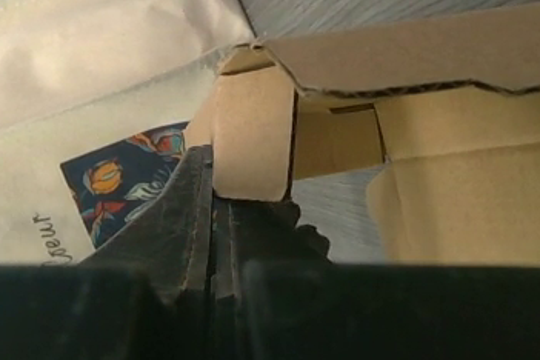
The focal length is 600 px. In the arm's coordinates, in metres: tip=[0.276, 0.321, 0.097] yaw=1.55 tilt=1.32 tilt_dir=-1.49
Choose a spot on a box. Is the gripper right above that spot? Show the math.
Box: pixel (499, 111)
Going straight down, the gripper lands at: (512, 100)
Offset right in the picture ≈ -0.002 m
Offset up in the picture ≈ -0.007 m
Picture right, in the arm's axes = (cos(yaw), sin(yaw)) = (cos(1.55), sin(1.55)) = (0.021, 1.000)
Picture up, in the arm's axes = (-sin(yaw), cos(yaw)) = (-1.000, 0.021)
Move = offset right × picture right + offset up × picture up = -0.002 × (0.021, 1.000) + (-0.007) × (-1.000, 0.021) = (0.007, -0.002) m
New position = tip + move = (0.276, 0.321) + (0.007, -0.002) = (0.283, 0.319) m
Length of the move = √(0.007² + (-0.002)²) = 0.007 m
Lined up (within 0.02 m)? 0.007 < 0.02, so yes
